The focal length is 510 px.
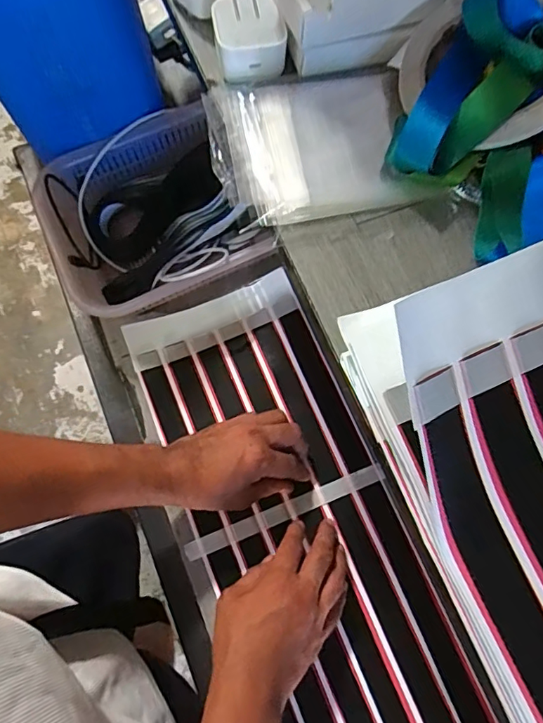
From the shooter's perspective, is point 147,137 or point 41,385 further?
point 41,385

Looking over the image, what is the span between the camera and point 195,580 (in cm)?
53.1

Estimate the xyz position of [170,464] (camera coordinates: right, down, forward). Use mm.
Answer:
(-92, 94, 461)

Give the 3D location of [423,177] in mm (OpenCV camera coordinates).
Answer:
(98, -117, 330)

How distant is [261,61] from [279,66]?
0.013m

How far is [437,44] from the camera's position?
32.1 cm

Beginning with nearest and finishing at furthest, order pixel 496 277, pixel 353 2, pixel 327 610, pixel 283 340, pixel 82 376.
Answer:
pixel 496 277 → pixel 353 2 → pixel 327 610 → pixel 283 340 → pixel 82 376

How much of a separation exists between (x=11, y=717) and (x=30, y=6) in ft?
2.072

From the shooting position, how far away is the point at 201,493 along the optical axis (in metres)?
0.467

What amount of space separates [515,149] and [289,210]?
14.4 cm

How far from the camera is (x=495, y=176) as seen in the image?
0.319 meters

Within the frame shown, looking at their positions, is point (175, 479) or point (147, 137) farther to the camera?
point (147, 137)

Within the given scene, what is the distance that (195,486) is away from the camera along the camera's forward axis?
0.463 metres

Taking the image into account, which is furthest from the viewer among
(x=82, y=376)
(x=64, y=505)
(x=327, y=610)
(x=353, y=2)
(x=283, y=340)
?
(x=82, y=376)

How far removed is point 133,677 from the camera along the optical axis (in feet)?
1.556

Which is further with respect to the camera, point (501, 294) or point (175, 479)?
point (175, 479)

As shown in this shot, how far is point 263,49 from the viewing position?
0.333m

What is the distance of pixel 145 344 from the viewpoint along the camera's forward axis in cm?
59.5

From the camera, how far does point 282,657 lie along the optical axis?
1.318 feet

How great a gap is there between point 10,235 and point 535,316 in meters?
1.724

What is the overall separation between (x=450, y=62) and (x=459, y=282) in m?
0.160

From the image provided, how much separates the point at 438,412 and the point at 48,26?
1.996ft

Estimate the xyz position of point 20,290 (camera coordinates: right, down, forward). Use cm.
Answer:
(-75.3, -20.9, 154.6)
